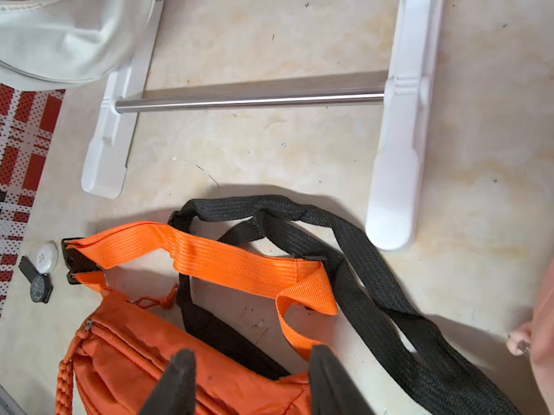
How far past the fingertips, in the pointing direction, is the strap at x=441, y=380? Tell me briefly. Answer: Roughly 0.075 metres ahead of the tips.
Tell me whether the strap at x=441, y=380 is left or right of the end effector. Tell me briefly. Answer: Looks like right.
